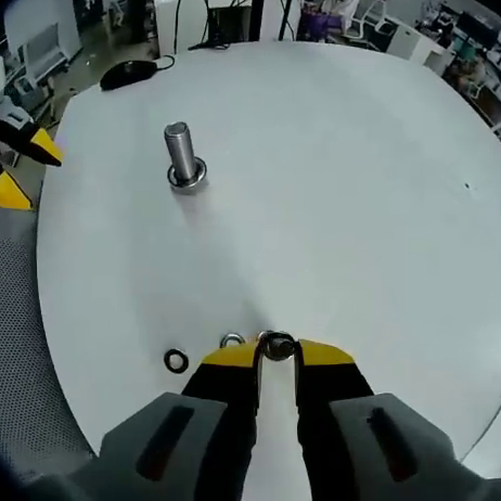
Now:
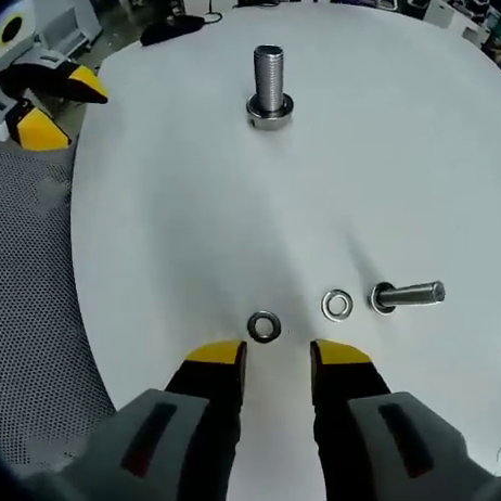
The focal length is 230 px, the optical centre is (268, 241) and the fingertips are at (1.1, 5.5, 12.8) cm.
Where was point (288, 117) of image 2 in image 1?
[204, 181]
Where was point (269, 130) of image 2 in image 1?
[188, 195]
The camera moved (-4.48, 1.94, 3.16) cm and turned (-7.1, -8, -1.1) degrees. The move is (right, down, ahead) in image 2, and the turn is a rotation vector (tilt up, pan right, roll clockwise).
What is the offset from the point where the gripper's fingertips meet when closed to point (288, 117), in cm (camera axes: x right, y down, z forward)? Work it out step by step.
In image 1: (204, 181)
Lens distortion: too large to triangulate
Depth ≈ 15.6 cm
Right of the camera ≈ 1.6 cm
Down from the camera ≈ -9.4 cm
Offset = (right, down, depth) − fingertips = (1.6, -9.4, 15.6) − (1.1, 5.5, 12.8) = (0.5, -14.9, 2.8) cm
Between the fingers? no
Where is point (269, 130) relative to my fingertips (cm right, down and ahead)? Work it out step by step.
In image 1: (188, 195)
Lens distortion: too large to triangulate
Depth ≈ 16.7 cm
Right of the camera ≈ 0.1 cm
Down from the camera ≈ -8.8 cm
Offset = (right, down, depth) − fingertips = (0.1, -8.8, 16.7) − (1.1, 5.5, 12.8) = (-1.0, -14.3, 3.9) cm
Between the fingers? no
